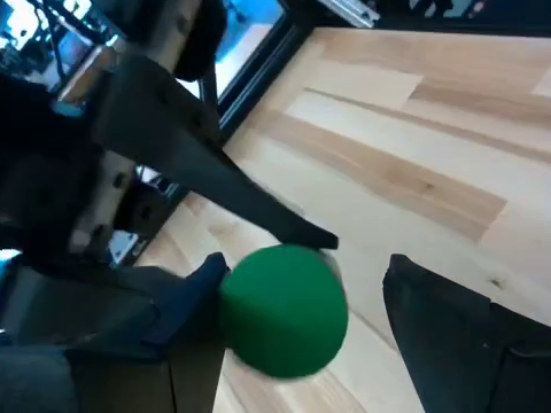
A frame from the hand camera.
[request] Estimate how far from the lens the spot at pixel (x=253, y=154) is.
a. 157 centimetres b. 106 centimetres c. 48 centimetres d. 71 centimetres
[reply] c
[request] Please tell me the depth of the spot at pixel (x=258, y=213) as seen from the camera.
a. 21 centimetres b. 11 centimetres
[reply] b
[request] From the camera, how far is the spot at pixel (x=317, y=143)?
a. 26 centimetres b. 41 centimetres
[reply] b
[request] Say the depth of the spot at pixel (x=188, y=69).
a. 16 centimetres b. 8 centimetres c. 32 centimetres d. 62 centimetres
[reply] a
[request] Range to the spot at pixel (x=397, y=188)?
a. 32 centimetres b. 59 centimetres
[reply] a
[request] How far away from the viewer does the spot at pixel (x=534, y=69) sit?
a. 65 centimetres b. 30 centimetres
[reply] b
